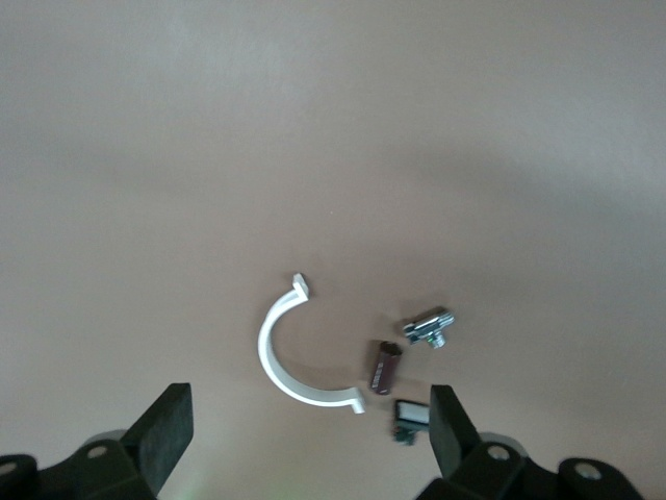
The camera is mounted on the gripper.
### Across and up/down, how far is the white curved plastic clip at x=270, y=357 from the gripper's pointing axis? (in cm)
Shift 7.4 centimeters to the left and 9.8 centimeters down.

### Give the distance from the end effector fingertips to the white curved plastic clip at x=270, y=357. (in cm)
Around 35.8 centimeters, I'd say.

